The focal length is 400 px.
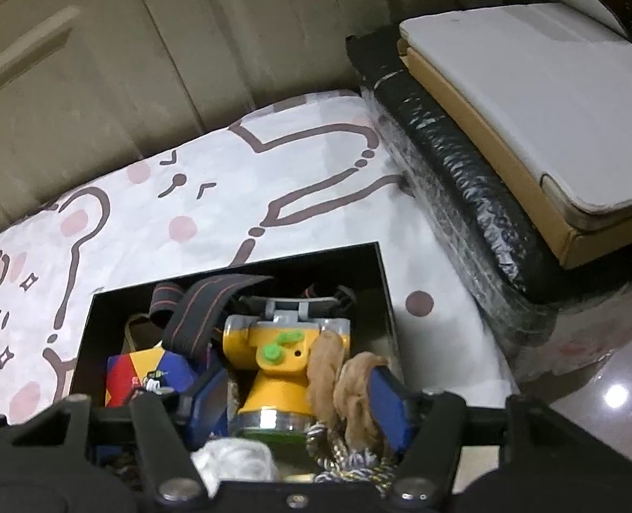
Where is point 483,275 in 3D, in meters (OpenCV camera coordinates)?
(0.101, 0.011, 0.226)

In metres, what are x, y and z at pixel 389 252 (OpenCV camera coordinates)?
(0.056, -0.003, 0.302)

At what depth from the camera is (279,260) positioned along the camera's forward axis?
24.0cm

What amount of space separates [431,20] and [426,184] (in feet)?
0.497

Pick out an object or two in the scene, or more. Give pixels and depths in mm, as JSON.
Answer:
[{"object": "black wrapped slab", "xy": [464, 204], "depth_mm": 234}, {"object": "bear-print cloth", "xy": [194, 223], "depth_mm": 371}, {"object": "white board", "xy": [551, 90], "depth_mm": 202}]

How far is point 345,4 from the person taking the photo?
0.387m

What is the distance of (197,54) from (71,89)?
16.1 cm

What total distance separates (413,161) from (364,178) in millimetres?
72

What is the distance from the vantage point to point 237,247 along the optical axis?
339 mm

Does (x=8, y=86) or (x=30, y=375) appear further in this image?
(x=8, y=86)

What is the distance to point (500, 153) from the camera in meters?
0.207

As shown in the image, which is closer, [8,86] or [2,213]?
[8,86]

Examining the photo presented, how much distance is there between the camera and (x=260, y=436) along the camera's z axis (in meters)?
0.197

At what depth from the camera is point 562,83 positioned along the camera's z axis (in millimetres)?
204

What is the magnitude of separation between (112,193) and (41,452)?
0.447 metres

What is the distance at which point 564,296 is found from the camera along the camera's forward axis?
181mm

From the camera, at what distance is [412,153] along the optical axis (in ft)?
0.947

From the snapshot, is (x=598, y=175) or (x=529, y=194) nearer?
(x=598, y=175)
